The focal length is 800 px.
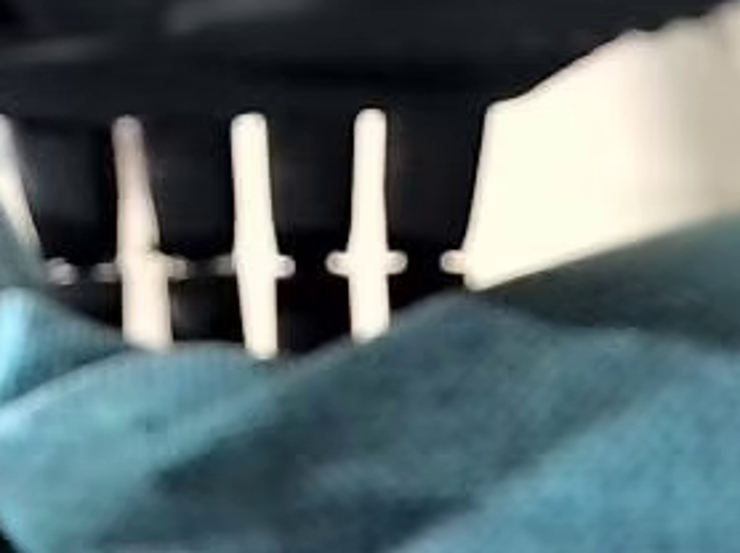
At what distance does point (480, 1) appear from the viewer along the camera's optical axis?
6.8 centimetres

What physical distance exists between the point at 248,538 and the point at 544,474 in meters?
0.040

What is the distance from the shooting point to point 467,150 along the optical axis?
116 mm

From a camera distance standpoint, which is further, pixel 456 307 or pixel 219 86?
pixel 456 307

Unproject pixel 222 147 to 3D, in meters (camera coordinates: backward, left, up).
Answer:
(-0.115, 0.022, 0.019)

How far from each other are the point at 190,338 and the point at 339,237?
0.031m

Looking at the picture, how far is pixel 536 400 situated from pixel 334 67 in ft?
0.176

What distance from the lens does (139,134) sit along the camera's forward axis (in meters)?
0.109

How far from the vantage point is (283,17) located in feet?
0.215

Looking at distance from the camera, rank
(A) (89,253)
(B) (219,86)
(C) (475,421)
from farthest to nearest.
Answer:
1. (A) (89,253)
2. (C) (475,421)
3. (B) (219,86)

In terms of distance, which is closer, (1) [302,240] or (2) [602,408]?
(2) [602,408]

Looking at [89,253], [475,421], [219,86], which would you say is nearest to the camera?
[219,86]

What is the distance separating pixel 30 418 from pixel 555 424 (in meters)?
0.072

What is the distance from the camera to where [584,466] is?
0.111m

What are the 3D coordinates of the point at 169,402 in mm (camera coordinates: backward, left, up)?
(-110, 28, -18)

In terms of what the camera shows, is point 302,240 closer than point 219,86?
No

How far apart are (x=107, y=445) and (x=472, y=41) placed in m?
0.070

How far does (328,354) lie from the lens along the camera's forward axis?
11.5 centimetres

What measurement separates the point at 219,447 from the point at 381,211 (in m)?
0.046

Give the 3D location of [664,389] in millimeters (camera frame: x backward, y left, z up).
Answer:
(-113, -39, -15)

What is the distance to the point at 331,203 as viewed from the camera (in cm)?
12.8

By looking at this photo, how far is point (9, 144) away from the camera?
0.346 feet

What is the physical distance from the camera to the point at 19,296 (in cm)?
12.2
